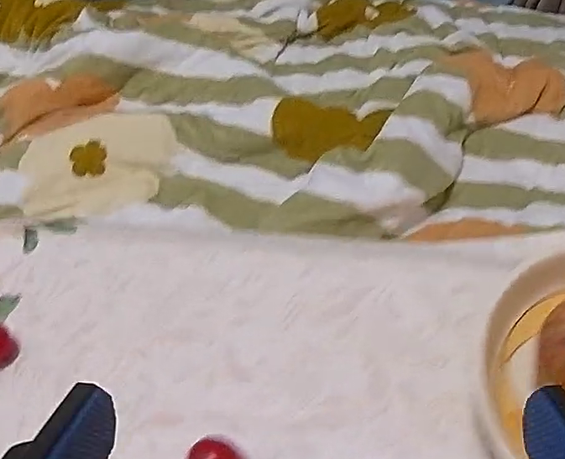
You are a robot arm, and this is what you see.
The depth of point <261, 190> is 72.4 cm.
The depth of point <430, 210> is 65.0 cm.
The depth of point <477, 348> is 26.9 cm.
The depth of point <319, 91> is 89.5 cm.
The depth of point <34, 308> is 37.6 cm.
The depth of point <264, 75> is 87.9 cm.
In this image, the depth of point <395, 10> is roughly 107.5 cm.
